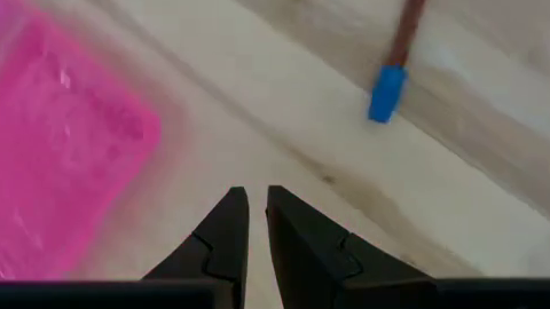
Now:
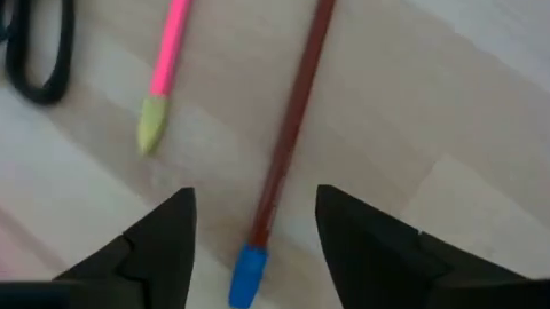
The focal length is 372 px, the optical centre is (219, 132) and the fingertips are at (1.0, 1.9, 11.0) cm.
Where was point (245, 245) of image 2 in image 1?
[384, 68]
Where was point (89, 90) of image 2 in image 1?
out of view
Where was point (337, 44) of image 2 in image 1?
out of view
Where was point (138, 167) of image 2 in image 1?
[284, 10]
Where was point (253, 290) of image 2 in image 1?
[392, 103]
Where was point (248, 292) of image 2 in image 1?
[387, 105]
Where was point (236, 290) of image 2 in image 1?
[376, 105]
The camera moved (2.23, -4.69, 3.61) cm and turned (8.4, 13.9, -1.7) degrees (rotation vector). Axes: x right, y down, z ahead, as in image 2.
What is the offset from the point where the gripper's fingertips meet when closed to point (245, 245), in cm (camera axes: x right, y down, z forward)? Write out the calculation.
Match in image 1: (384, 68)
Lens distortion: small
Corrected for the turn = (384, 68) rotated by (-8.4, -13.9, 1.7) degrees = (284, 129)
Shift in y = 129 - 245 = -116 px
Pixels from centre = 129 - 132 = -3 px
Depth = (focal length * move down - pixels from centre * move ahead) / shift = (372 * (-4.69) - (-3) * 3.61) / (-116) = (-1744.68 - (-10.83)) / (-116) = -1733.85 / (-116) = 14.9 cm
Right of the camera = (x - centre x) * depth / focal length = (245 - 219) * 14.9 / 372 = 1.0 cm
Down from the camera = (y - centre y) * depth / focal length = (245 - 132) * 14.9 / 372 = 4.5 cm
From the fingertips = (right, down, depth) - fingertips = (1.0, 4.5, 14.9) - (1.0, 1.9, 11.0) = (0.0, 2.6, 3.9) cm
Is that point where the fingertips would close? no
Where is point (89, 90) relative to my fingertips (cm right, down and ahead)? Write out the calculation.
Match in image 1: out of view, so can't triangulate
Depth: about 16.3 cm
Right of the camera = (x - centre x) * depth / focal length = (89 - 219) * 16.3 / 372 = -5.7 cm
Down from the camera = (y - centre y) * depth / focal length = (90 - 132) * 16.3 / 372 = -1.8 cm
From the fingertips = (right, down, depth) - fingertips = (-5.7, -1.8, 16.3) - (1.0, 1.9, 11.0) = (-6.7, -3.7, 5.3) cm
Is that point where the fingertips would close? no
